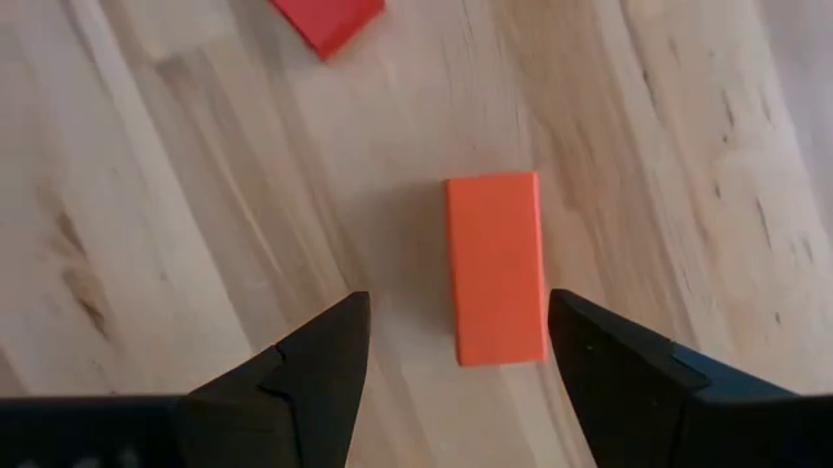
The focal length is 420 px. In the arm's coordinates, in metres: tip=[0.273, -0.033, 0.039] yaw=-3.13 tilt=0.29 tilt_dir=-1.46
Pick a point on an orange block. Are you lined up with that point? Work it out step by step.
Orange block: pixel (495, 268)
Spot straight below the gripper: (461, 290)
Error right in the image ≈ 0.010 m
Error up in the image ≈ 0.007 m
Image right, in the arm's axes = (cos(yaw), sin(yaw)) = (cos(-3.13), sin(-3.13)) = (-1.000, -0.012)
Image up, in the arm's axes = (-sin(yaw), cos(yaw)) = (0.012, -1.000)
Move = error right × image right + error up × image up = 0.010 × (-1.000, -0.012) + 0.007 × (0.012, -1.000) = (-0.010, -0.007) m
Target = tip + move = (0.273, -0.033) + (-0.010, -0.007) = (0.263, -0.040) m
Distance to move = √((-0.010)² + (-0.007)²) = 0.012 m
Lined up (within 0.02 m)? 0.012 < 0.02, so yes
